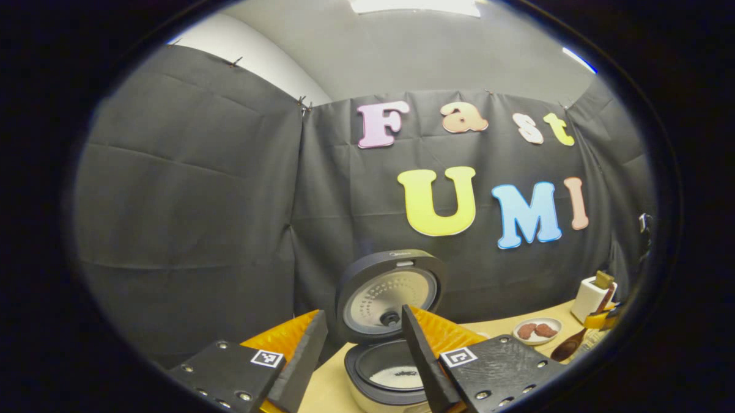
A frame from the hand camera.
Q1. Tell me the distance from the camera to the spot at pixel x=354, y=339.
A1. 29.4 cm

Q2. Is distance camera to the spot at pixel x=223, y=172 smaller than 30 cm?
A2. no

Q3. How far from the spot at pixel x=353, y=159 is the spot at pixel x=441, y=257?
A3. 72.7 cm

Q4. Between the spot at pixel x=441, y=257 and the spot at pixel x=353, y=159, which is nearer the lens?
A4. the spot at pixel x=441, y=257

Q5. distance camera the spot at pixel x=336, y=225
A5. 94.7 cm

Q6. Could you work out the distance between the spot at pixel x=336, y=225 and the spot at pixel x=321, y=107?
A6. 98.5 cm

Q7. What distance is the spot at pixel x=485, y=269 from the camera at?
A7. 73.1 cm

